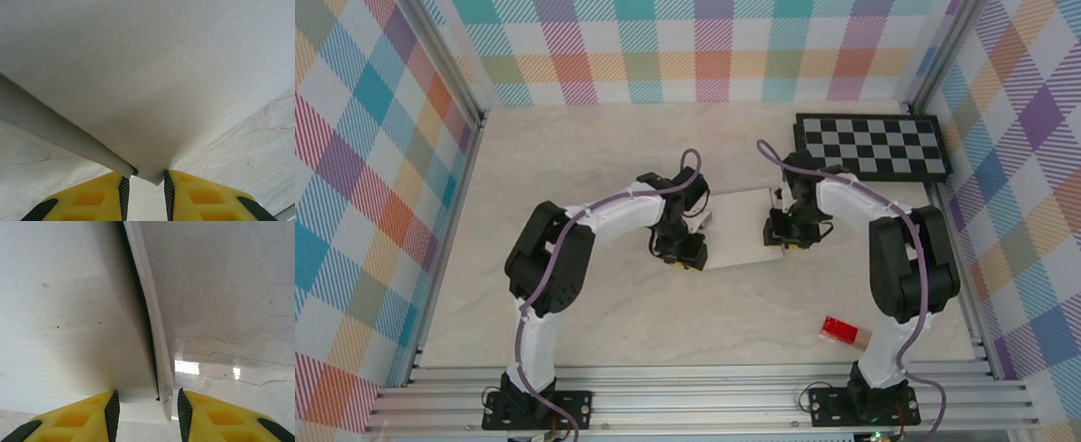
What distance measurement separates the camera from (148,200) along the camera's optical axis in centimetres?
13.0

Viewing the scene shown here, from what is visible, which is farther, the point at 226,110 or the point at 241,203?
the point at 226,110

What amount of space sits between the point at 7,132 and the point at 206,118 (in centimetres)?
10.7

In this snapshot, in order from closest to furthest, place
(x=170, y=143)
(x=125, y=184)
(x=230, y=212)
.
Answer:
(x=230, y=212), (x=125, y=184), (x=170, y=143)

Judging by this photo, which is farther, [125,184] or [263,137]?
[263,137]

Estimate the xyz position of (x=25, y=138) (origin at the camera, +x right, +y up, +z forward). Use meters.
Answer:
(-0.055, -0.013, 0.083)

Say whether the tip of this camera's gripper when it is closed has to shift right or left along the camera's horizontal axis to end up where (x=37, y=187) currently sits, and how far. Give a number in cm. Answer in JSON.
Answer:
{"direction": "left", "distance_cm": 5.8}

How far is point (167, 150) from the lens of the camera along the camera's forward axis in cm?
11.5

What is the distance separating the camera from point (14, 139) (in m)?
0.082

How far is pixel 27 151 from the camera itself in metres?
0.086

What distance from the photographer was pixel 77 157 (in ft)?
0.315

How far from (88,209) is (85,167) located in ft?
0.154

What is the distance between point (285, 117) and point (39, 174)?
0.172 meters

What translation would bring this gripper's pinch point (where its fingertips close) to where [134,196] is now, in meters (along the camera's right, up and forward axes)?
(-0.008, -0.024, 0.031)

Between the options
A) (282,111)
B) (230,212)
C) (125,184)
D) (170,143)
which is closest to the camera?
(230,212)

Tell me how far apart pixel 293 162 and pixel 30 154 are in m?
0.220

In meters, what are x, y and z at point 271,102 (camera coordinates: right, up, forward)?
(0.089, 0.006, 0.126)

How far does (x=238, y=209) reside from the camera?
0.181ft

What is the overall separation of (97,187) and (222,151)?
0.323 feet

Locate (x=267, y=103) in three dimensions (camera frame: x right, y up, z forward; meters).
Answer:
(0.086, 0.005, 0.125)

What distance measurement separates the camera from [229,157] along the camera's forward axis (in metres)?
0.138

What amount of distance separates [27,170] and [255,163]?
0.549 ft

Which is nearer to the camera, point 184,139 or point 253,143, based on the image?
point 184,139

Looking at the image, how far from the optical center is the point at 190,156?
12.4 cm

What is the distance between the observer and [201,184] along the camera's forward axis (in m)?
0.071

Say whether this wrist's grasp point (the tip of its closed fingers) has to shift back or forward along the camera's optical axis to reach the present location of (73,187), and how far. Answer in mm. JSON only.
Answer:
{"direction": "back", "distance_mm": 23}

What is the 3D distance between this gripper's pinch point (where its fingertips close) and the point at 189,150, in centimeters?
4.2
